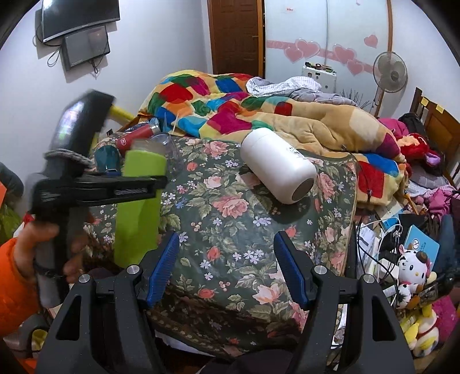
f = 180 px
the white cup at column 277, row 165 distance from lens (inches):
10.3
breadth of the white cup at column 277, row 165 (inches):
3.1
